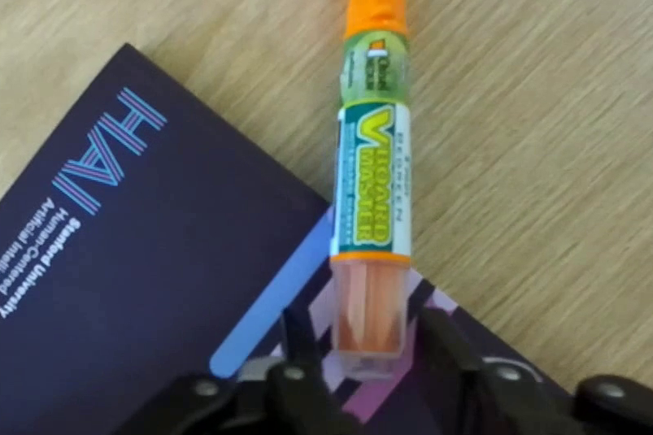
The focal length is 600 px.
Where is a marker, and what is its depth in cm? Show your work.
Pixel: (371, 245)
Edges: (337, 169), (410, 169)
Size in pixels = 410 - 337 = 73 px
True size ~ 2.0 cm
Depth = focal length * true size / size in pixels = 600 * 2.0 / 73 = 16.4 cm
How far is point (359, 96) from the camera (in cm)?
16.9
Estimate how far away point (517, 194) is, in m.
0.190
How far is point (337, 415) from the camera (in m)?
0.103
